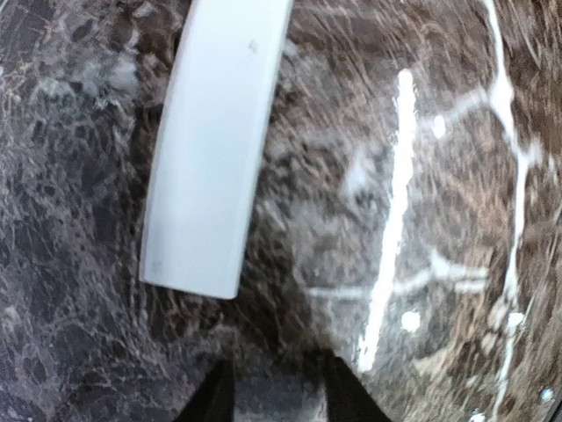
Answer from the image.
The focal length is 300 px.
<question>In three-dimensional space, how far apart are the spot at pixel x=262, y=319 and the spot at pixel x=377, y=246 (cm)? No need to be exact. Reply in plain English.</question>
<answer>Between the spot at pixel x=262, y=319 and the spot at pixel x=377, y=246, the distance is 4 cm.</answer>
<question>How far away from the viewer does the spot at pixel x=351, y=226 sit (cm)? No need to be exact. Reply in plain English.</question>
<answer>Judging by eye, the spot at pixel x=351, y=226 is 9 cm from the camera.</answer>
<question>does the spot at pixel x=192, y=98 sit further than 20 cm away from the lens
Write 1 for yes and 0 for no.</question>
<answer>0</answer>
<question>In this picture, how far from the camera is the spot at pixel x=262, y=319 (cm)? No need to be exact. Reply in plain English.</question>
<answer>From the lens, the spot at pixel x=262, y=319 is about 9 cm away.</answer>
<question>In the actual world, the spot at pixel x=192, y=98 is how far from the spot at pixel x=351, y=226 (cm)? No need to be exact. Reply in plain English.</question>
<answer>The estimated distance from the spot at pixel x=351, y=226 to the spot at pixel x=192, y=98 is 6 cm.</answer>
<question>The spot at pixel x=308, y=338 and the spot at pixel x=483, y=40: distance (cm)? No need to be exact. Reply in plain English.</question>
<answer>The spot at pixel x=308, y=338 and the spot at pixel x=483, y=40 are 13 cm apart.</answer>
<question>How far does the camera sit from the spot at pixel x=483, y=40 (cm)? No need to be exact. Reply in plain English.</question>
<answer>The distance from the camera to the spot at pixel x=483, y=40 is 8 cm.</answer>
